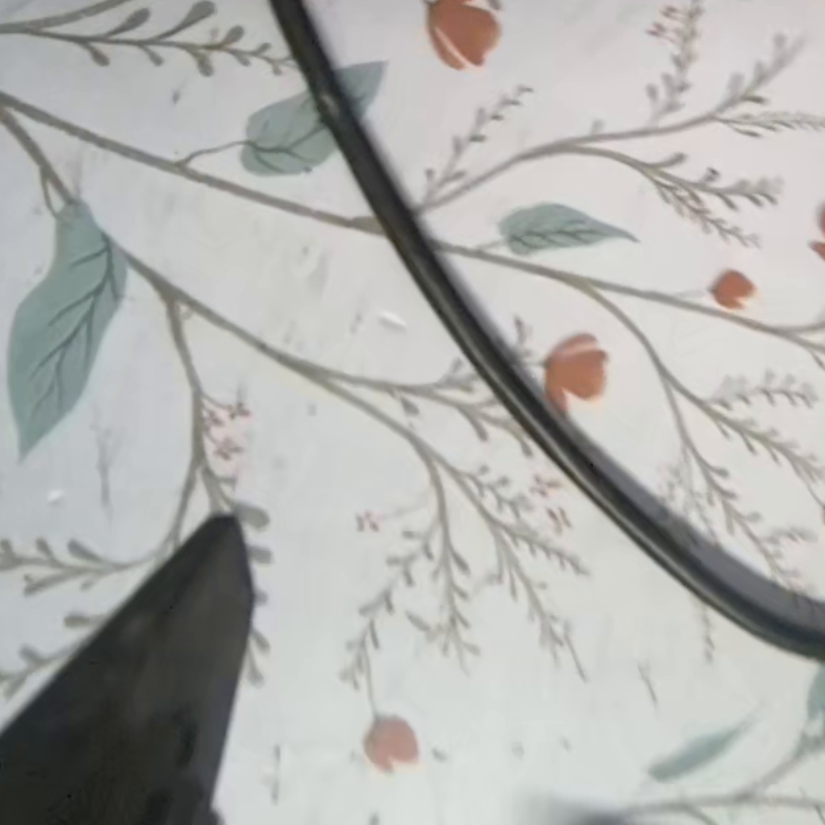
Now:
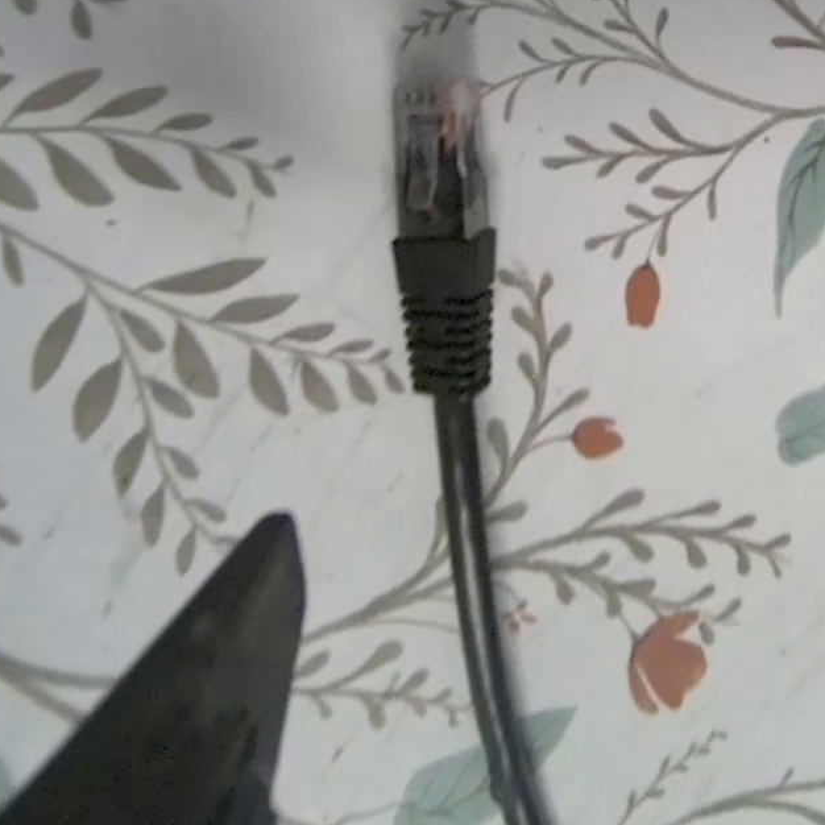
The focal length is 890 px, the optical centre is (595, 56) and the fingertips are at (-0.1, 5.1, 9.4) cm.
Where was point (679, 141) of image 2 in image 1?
out of view
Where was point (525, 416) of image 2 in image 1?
out of view
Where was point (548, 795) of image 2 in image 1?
[379, 138]
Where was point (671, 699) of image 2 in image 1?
[473, 57]
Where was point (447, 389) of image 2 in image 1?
out of view
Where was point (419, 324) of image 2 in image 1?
out of view
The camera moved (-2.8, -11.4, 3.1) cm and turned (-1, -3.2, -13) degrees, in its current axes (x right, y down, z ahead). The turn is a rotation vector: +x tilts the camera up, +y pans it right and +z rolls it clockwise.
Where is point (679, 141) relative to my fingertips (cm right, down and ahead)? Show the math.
Match in image 1: out of view, so can't triangulate
Estimated depth ≈ 15.2 cm
Right of the camera = (x - centre x) * depth / focal length = (679 - 595) * 15.2 / 890 = 1.4 cm
Down from the camera = (y - centre y) * depth / focal length = (141 - 56) * 15.2 / 890 = 1.5 cm
Offset = (right, down, depth) - fingertips = (1.4, 1.5, 15.2) - (-0.1, 5.1, 9.4) = (1.5, -3.6, 5.8) cm
Is that point where the fingertips would close? no
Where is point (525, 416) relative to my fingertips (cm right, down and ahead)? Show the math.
Match in image 1: out of view, so can't triangulate
Estimated depth ≈ 14.5 cm
Right of the camera ≈ -1.1 cm
Down from the camera ≈ 5.5 cm
Offset = (right, down, depth) - fingertips = (-1.1, 5.5, 14.5) - (-0.1, 5.1, 9.4) = (-1.0, 0.4, 5.1) cm
Is that point where the fingertips would close? no
